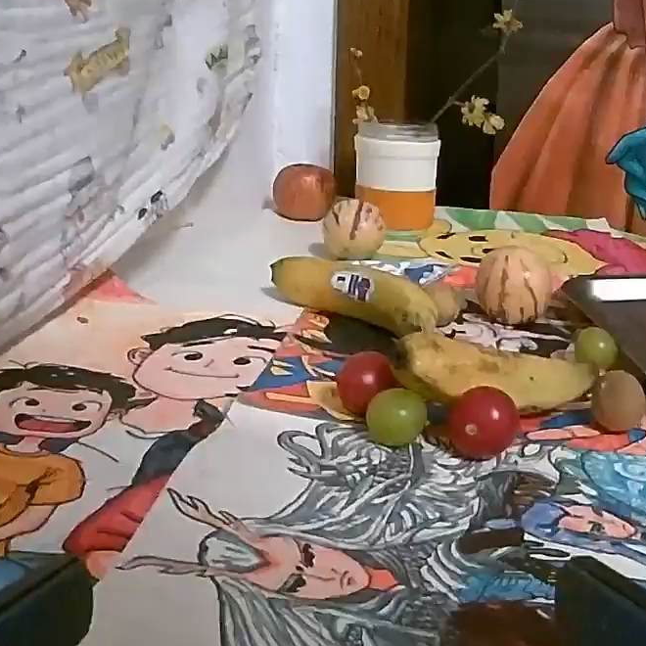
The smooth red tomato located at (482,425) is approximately 3.0 cm in width.
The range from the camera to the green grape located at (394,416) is 30.2 cm.
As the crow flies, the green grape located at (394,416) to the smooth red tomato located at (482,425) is 3.7 cm.
